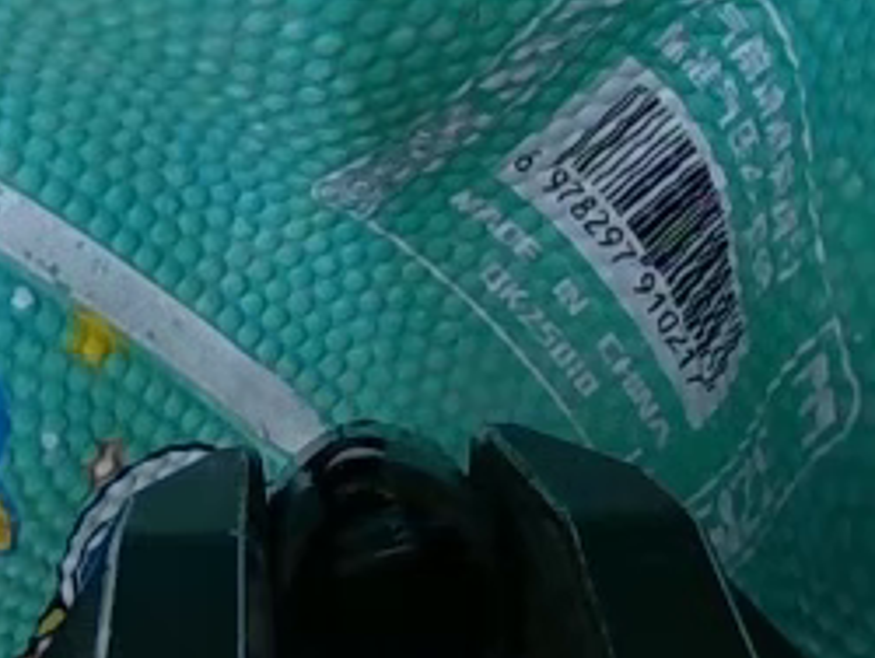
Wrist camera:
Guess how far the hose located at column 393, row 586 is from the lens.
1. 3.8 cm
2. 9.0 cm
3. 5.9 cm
2.
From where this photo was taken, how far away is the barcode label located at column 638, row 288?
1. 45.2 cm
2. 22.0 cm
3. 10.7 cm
3.
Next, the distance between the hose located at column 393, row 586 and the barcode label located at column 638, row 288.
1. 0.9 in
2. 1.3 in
2.
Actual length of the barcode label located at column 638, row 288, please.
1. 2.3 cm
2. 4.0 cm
1.
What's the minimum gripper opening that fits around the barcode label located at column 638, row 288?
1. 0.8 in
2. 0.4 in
2.
